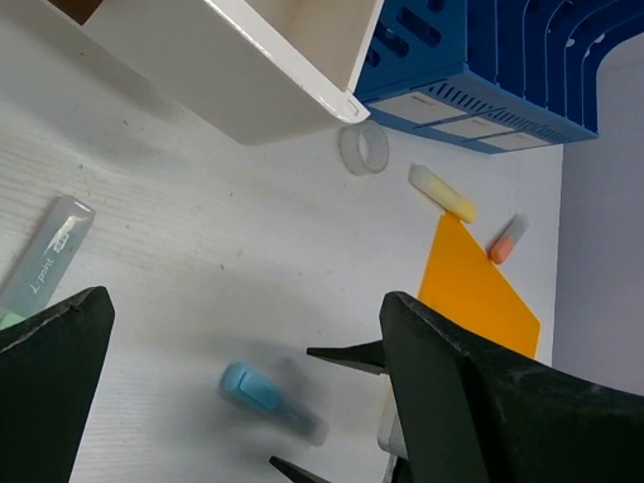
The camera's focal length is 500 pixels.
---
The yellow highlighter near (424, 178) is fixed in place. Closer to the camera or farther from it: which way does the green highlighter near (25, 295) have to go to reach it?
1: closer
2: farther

2

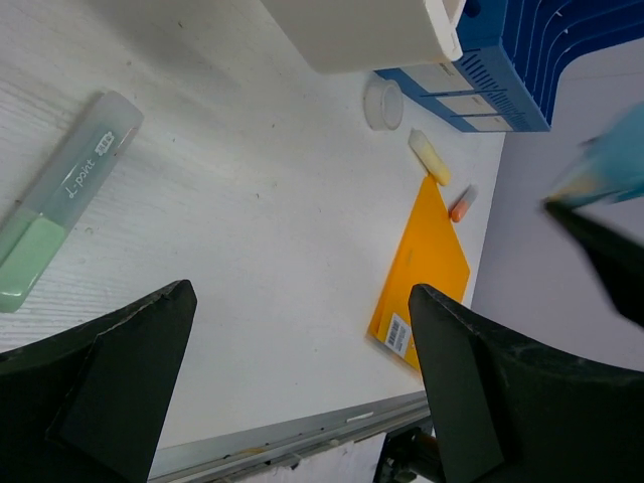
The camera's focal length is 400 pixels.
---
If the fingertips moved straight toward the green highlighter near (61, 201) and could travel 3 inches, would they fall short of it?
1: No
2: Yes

2

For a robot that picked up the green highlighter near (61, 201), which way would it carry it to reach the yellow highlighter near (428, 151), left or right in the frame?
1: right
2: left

1

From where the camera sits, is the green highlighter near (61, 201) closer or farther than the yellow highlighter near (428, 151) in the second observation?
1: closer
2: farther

1

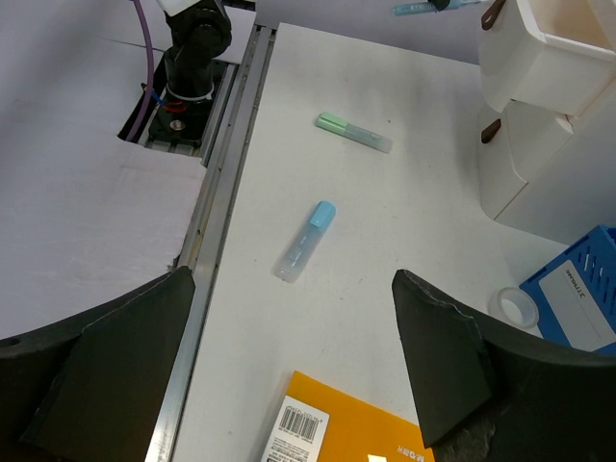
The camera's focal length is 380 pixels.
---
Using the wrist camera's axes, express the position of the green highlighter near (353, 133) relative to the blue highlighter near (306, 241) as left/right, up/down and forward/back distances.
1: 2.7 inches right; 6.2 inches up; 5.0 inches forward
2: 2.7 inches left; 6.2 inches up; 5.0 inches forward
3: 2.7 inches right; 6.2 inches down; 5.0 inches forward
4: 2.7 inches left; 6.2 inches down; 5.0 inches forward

1

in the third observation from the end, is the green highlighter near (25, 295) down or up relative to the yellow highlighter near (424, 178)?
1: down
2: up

1

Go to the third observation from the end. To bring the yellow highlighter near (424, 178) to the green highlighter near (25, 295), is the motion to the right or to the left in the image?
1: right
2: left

2

